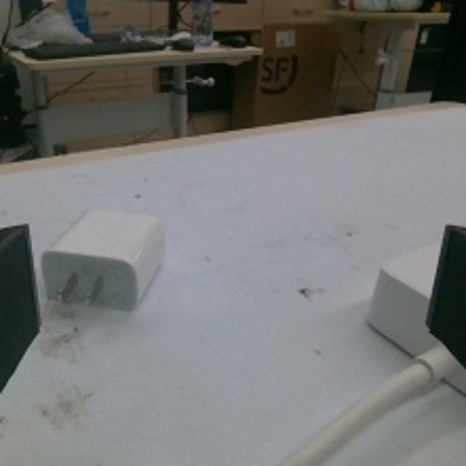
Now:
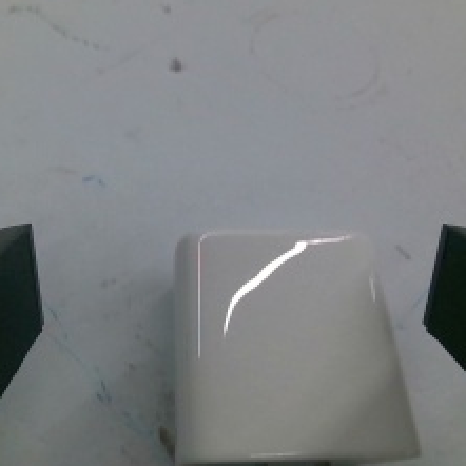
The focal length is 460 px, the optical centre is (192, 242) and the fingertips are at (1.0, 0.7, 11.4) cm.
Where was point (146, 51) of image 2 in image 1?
[126, 190]
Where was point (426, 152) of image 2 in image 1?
[248, 231]
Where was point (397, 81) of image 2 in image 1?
[251, 208]
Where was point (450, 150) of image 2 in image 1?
[262, 231]
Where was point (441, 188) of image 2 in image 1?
[246, 242]
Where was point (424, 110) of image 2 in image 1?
[258, 218]
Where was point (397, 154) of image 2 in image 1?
[230, 230]
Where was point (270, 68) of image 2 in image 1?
[184, 200]
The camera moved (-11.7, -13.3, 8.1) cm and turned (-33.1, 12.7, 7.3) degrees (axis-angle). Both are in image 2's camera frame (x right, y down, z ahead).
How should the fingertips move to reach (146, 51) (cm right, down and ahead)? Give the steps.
Same point in image 1: (126, 190)
Lens distortion: small
With the camera's turn undone = (126, 190) rotated by (33.1, -12.7, -7.3) degrees = (-53, -134)
Parallax in x = -53 - 146 = -199 px
Pixels from centre = -53 - 192 = -245 px
Depth = (focal length * move right - pixels from centre * move ahead) / parallax = (460 * (-11.7) - (-245) * 8.1) / (-199) = (-5382 - (-1984.5)) / (-199) = -3397.5 / (-199) = 17.1 cm
Right of the camera = (x - centre x) * depth / focal length = (146 - 192) * 17.1 / 460 = -1.7 cm
Down from the camera = (y - centre y) * depth / focal length = (51 - 242) * 17.1 / 460 = -7.1 cm
Offset = (right, down, depth) - fingertips = (-1.7, -7.1, 17.1) - (1.0, 0.7, 11.4) = (-2.7, -7.8, 5.7) cm
If I closed now, would that point be between the fingertips? no
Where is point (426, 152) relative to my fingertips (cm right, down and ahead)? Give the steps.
Same point in image 1: (248, 231)
Lens distortion: small
With the camera's turn undone = (248, 231) rotated by (33.1, -12.7, -7.3) degrees = (121, -76)
Parallax in x = 121 - 426 = -305 px
Pixels from centre = 121 - 192 = -71 px
Depth = (focal length * move right - pixels from centre * move ahead) / parallax = (460 * (-11.7) - (-71) * 8.1) / (-305) = (-5382 - (-575.1)) / (-305) = -4806.9 / (-305) = 15.8 cm
Right of the camera = (x - centre x) * depth / focal length = (426 - 192) * 15.8 / 460 = 8.0 cm
Down from the camera = (y - centre y) * depth / focal length = (152 - 242) * 15.8 / 460 = -3.1 cm
Offset = (right, down, depth) - fingertips = (8.0, -3.1, 15.8) - (1.0, 0.7, 11.4) = (7.0, -3.8, 4.4) cm
If I closed now, would that point be between the fingertips? no
